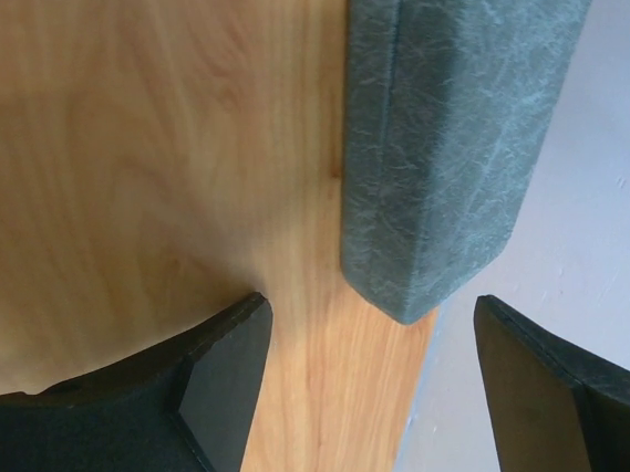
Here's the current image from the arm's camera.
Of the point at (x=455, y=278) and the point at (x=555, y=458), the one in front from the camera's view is the point at (x=555, y=458).
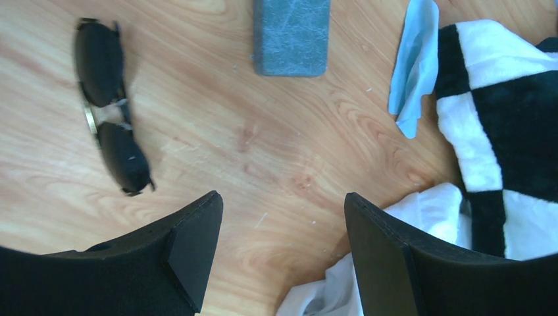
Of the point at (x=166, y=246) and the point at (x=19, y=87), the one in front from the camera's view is the point at (x=166, y=246).
